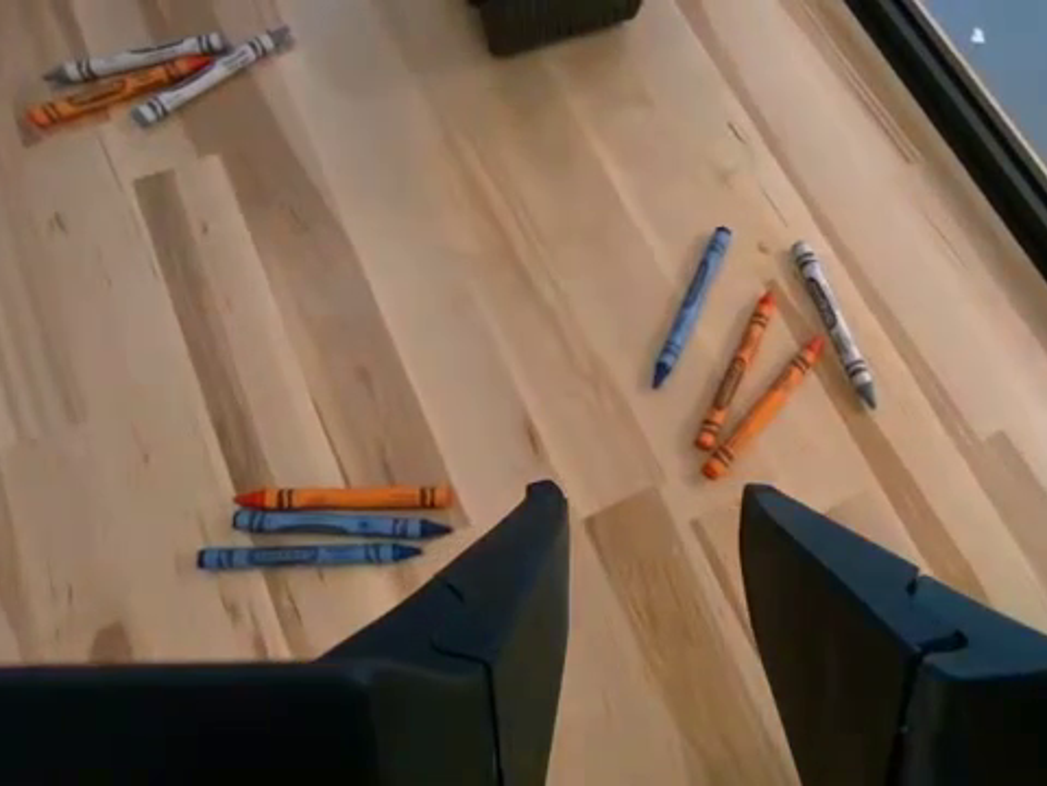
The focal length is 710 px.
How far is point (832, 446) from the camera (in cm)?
33.4
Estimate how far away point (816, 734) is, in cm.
7.9
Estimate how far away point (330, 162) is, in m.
0.364
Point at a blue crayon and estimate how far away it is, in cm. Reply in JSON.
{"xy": [718, 247], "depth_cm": 35.9}
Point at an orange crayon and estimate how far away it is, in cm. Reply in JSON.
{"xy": [766, 407], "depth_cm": 33.2}
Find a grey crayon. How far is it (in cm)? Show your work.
Pixel: (805, 258)
Opposite edges: (796, 242), (874, 405)
Size in the image = √((874 − 796)² + (405 − 242)²) = 181 px
True size ≈ 9.2 cm
Depth = focal length × true size / size in the image = 710 × 9.2 / 181 = 36.1 cm
